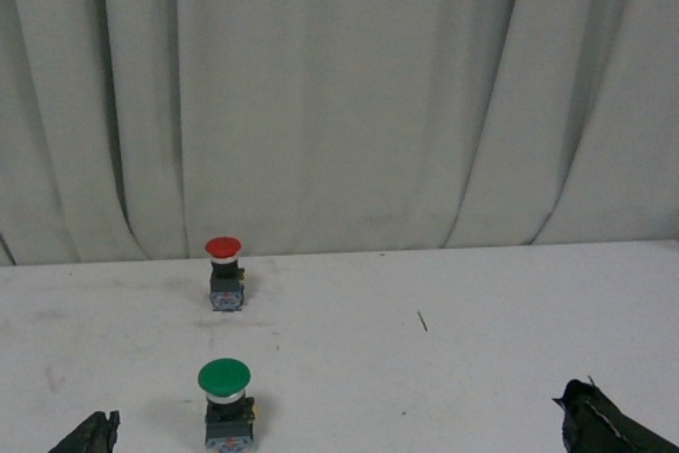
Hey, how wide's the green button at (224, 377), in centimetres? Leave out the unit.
3.6

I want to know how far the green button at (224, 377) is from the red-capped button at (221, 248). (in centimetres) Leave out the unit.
21.4

